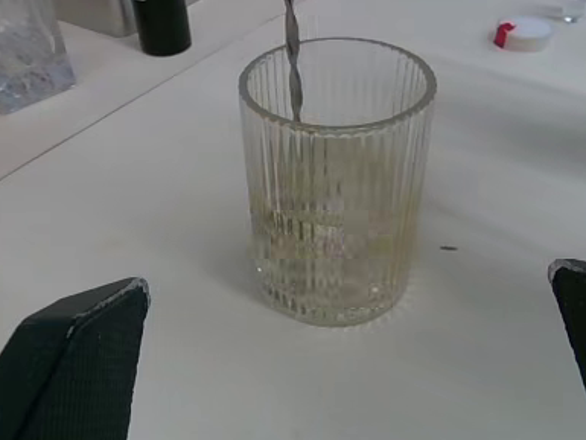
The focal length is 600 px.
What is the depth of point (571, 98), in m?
0.37
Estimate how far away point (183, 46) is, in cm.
43.8
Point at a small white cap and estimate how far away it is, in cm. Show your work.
Position in the image: (519, 32)
Edge pixels: (496, 34), (551, 34)
Size in the image = 551 − 496 = 55 px
Physical size ≈ 3.7 cm
Distance = focal length × physical size ÷ size in the image = 600 × 3.7 ÷ 55 = 40.4 cm
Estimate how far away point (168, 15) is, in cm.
41.6
